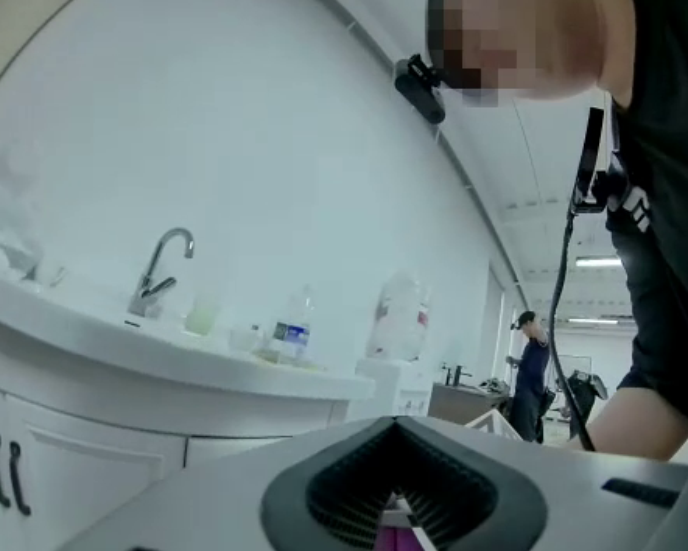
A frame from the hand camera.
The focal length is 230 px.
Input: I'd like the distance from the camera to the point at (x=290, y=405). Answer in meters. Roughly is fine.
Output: 0.43 meters
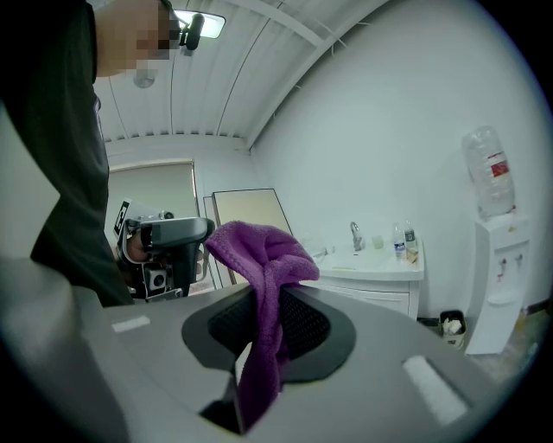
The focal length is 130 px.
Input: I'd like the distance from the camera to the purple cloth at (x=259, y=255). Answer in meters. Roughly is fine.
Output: 0.10 meters
